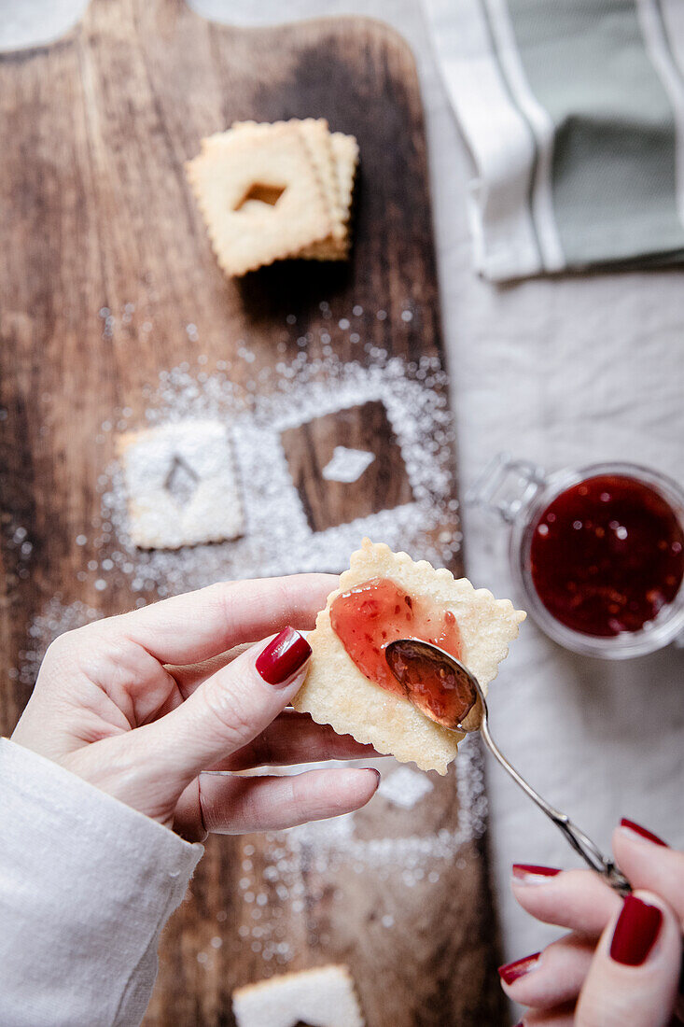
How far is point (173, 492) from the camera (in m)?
0.45
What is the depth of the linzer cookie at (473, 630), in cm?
34.2
